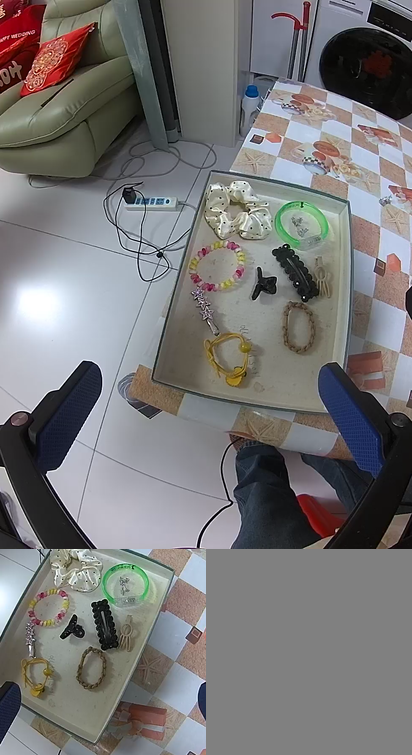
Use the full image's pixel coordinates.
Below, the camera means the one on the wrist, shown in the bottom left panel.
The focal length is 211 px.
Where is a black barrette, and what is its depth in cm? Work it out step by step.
Pixel: (104, 624)
Opposite edges: (99, 600), (110, 648)
Size in pixels = sqrt((110 - 99)^2 + (648 - 600)^2) = 49 px
Physical size: about 8.0 cm
Depth = focal length * physical size / size in pixels = 211 * 8.0 / 49 = 34.4 cm
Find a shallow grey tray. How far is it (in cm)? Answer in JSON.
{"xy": [147, 629], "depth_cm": 33.0}
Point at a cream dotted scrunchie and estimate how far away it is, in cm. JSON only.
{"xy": [75, 566], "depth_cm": 35.6}
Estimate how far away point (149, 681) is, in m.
0.31
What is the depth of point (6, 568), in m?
1.05
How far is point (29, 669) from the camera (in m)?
0.32
